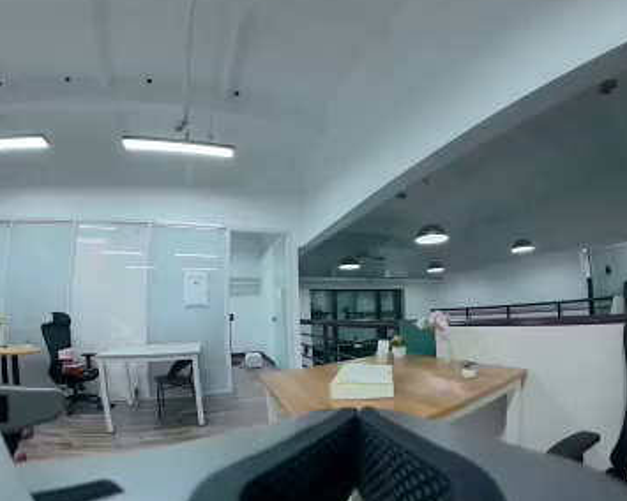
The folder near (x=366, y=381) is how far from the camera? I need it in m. 0.90
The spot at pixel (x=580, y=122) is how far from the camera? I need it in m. 2.23
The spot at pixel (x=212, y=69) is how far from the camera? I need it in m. 2.75
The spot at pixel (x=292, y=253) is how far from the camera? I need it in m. 4.21
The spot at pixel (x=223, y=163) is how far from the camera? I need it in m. 3.98
